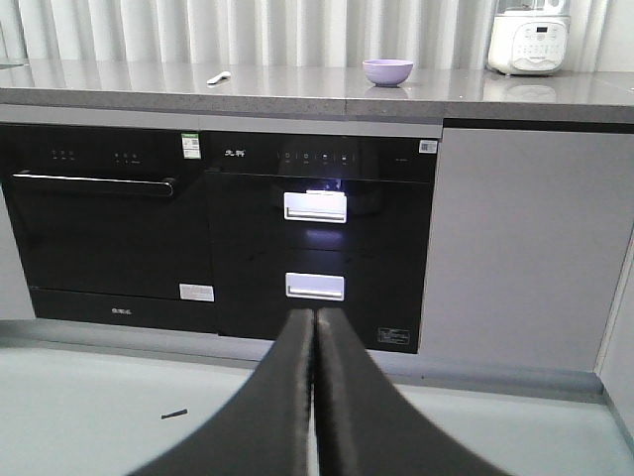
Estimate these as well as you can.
Compute the depth of the surface at column 575, row 329 in camera coordinates. Use feet. Roughly is fine. Return JSON.
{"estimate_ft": 4}
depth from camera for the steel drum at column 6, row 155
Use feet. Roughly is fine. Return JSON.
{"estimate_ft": null}
Depth of the counter at column 297, row 96 from the viewer (feet)? Roughly is fine. Return JSON.
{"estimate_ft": 4}
Tell me how far into the scene the surface at column 535, row 295 sits, measured from the camera. Use feet. Roughly is fine. Return JSON.
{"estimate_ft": 4}
